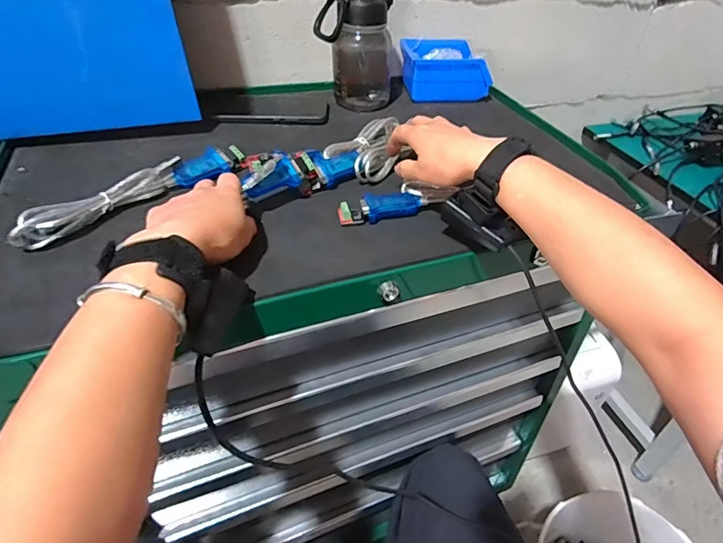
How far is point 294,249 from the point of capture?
446 millimetres

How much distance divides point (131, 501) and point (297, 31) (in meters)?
0.680

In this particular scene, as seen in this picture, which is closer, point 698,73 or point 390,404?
point 390,404

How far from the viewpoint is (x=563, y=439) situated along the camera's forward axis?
119.1 centimetres

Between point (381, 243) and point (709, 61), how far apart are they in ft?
3.726

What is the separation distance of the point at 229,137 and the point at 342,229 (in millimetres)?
261

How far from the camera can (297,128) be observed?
66.2 cm

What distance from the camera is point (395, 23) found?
74.3 cm

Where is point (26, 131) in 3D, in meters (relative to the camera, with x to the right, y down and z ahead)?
(-0.400, -0.171, 0.596)

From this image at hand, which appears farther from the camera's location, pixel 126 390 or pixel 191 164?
pixel 191 164

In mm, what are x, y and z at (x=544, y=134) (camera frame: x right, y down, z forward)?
(276, -205, 645)

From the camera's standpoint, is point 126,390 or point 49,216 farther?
point 49,216

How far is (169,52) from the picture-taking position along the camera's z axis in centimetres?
56.3

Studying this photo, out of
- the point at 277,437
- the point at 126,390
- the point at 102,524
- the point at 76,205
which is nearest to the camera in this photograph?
the point at 102,524

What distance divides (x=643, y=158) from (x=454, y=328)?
68.4 cm

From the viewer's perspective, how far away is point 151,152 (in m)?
0.603

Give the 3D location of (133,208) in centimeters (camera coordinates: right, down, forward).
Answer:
(-23.1, -6.6, 49.7)

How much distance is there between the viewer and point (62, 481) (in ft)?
0.725

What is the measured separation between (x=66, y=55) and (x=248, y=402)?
0.447m

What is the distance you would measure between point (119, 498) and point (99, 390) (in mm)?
54

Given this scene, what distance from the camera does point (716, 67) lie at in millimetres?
1039

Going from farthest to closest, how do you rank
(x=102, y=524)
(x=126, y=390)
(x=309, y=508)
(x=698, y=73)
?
(x=698, y=73), (x=309, y=508), (x=126, y=390), (x=102, y=524)

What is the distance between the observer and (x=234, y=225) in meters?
0.383
